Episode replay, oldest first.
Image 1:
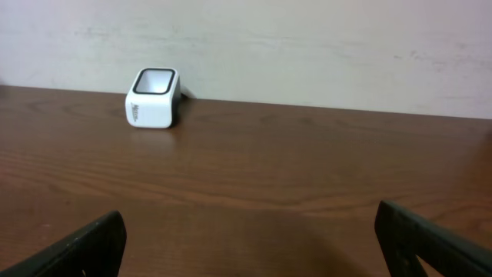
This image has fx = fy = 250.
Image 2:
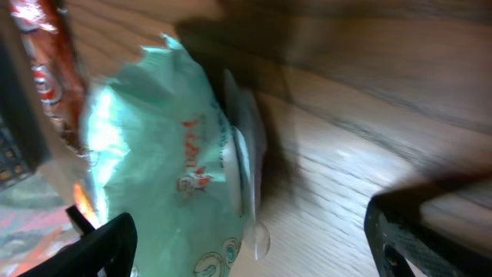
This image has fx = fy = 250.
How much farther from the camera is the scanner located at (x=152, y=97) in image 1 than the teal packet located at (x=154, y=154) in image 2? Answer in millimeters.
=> 352mm
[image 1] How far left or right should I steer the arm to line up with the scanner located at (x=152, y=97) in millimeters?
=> 167mm left
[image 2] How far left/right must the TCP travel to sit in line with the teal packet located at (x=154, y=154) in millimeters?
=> 35mm left
